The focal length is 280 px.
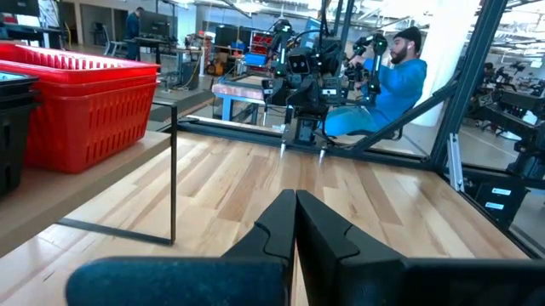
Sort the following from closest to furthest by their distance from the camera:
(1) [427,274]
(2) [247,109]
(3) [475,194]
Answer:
1. (1) [427,274]
2. (3) [475,194]
3. (2) [247,109]

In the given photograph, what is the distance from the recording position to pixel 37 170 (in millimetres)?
183

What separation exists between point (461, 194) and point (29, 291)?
78.0 centimetres

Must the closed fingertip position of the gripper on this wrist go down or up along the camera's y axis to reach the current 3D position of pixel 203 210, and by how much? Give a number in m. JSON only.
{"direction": "down", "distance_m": 0.068}

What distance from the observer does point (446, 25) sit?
334.5 centimetres

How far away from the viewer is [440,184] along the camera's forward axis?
2.250ft

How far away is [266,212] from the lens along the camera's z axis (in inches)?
3.25

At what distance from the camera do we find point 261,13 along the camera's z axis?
3.72 metres

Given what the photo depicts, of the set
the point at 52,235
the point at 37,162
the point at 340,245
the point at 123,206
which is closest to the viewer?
the point at 340,245

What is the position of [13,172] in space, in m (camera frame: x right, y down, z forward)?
(-0.148, 0.010, 0.154)

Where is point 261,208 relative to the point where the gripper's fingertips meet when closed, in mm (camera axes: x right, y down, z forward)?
(-32, 71, 358)

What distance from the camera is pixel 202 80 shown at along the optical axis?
4219 millimetres

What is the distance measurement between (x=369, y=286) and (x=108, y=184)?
0.21 m

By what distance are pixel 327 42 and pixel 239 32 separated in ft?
11.65

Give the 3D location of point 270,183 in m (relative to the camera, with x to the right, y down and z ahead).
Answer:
(-0.009, 0.057, 0.564)

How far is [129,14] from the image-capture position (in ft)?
12.18

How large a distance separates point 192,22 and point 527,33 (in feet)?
14.02

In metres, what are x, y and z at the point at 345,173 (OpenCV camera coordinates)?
(0.171, 0.044, 0.666)

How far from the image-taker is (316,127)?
762 mm

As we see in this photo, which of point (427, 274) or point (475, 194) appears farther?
point (475, 194)

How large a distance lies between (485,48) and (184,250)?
0.78 meters

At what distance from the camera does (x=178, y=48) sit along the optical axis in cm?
396.2

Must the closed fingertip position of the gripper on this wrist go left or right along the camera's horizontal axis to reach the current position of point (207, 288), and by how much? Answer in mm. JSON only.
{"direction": "left", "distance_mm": 19}

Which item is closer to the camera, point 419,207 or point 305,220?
point 305,220

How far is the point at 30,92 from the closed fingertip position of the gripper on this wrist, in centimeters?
15.3

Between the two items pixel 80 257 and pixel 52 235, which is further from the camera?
pixel 52 235

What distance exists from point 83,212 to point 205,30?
158.99 inches
